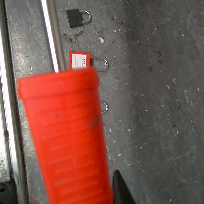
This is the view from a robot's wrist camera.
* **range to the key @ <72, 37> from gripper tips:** 0.276 meters
